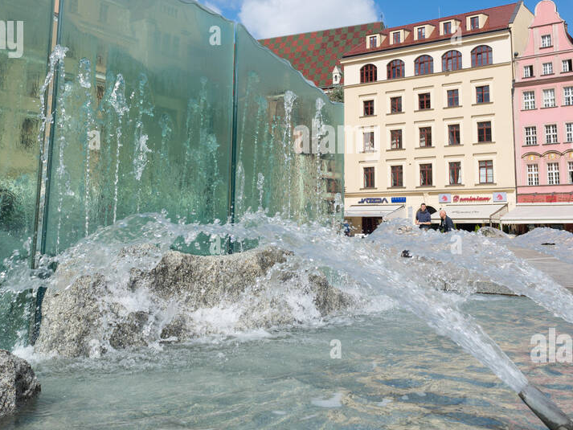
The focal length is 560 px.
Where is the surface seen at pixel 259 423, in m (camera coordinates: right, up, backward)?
(-0.14, -1.16, -3.24)

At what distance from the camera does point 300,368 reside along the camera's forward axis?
4545 mm

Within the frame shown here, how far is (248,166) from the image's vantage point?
8.71m

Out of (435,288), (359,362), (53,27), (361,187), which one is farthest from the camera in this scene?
(361,187)

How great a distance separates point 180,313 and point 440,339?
2.72 m

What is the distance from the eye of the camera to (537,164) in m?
35.3

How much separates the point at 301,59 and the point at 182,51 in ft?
153

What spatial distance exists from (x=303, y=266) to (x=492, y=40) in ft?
117

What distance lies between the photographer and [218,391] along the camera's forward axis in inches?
155

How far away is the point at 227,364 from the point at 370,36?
1712 inches

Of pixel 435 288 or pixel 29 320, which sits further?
pixel 435 288

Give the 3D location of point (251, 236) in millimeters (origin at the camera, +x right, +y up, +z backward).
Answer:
(-444, -274, -7408)

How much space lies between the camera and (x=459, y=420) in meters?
3.19

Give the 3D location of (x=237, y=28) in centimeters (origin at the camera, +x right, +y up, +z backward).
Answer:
(-73, 281, -833)

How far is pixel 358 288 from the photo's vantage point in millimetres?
8528

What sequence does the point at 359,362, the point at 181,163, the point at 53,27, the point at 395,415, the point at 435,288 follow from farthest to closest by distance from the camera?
the point at 435,288 > the point at 181,163 > the point at 53,27 > the point at 359,362 > the point at 395,415

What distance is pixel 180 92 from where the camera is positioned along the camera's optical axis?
7405mm

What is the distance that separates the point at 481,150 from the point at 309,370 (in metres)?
36.5

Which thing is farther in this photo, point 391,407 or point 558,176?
point 558,176

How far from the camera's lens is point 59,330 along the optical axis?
527cm

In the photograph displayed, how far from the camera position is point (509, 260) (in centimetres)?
513

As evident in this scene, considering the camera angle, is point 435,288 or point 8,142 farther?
point 435,288

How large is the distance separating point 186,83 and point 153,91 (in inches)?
23.8
